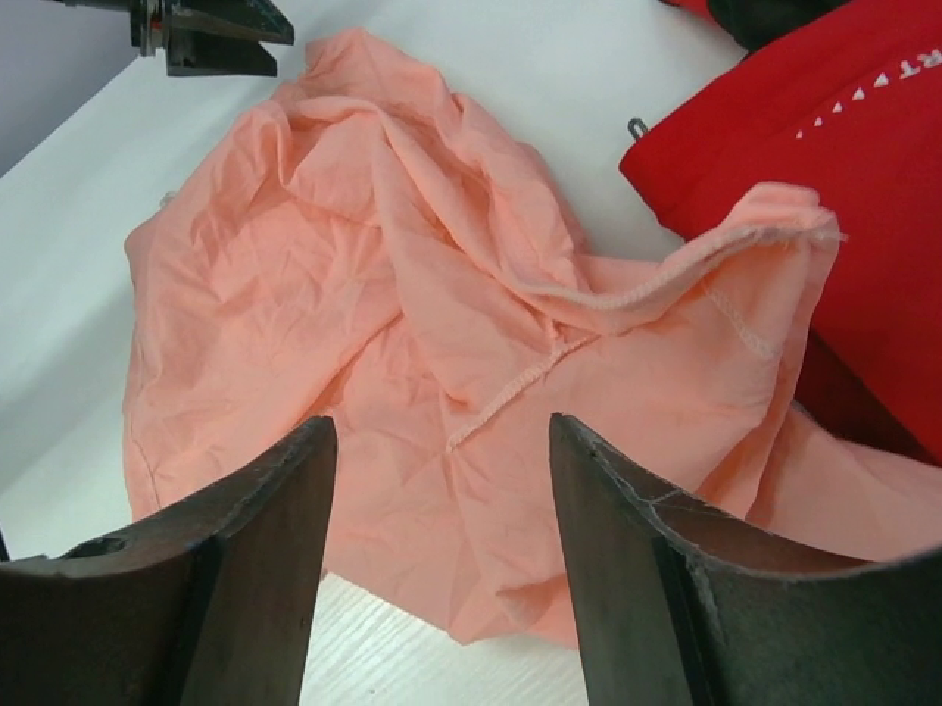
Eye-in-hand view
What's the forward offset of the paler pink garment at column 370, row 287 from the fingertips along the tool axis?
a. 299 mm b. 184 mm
b
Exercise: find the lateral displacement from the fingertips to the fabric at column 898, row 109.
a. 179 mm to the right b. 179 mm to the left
a
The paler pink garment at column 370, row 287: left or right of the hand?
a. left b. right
a
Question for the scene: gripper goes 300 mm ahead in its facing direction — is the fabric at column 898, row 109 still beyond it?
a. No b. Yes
a
